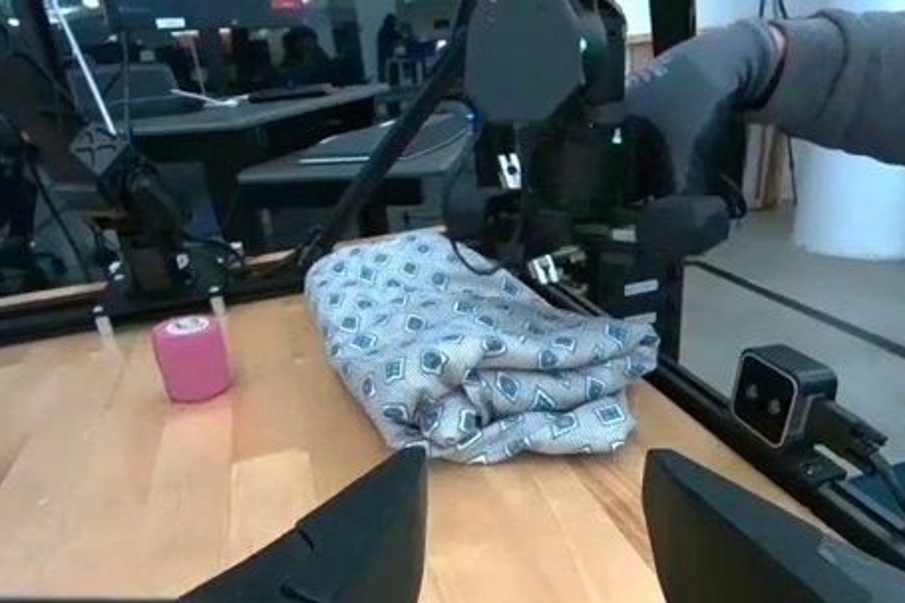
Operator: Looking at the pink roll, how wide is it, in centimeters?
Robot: The real-world width of the pink roll is close to 4.6 centimeters.
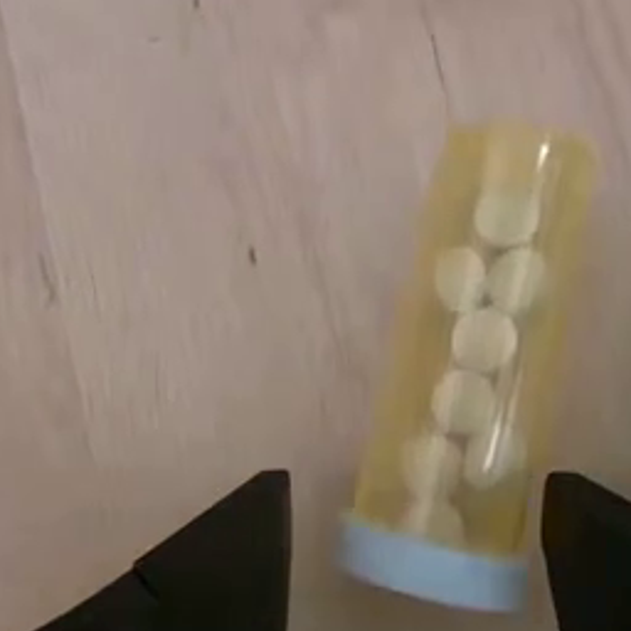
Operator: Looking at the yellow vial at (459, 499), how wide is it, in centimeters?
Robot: The real-world width of the yellow vial at (459, 499) is close to 2.5 centimeters.
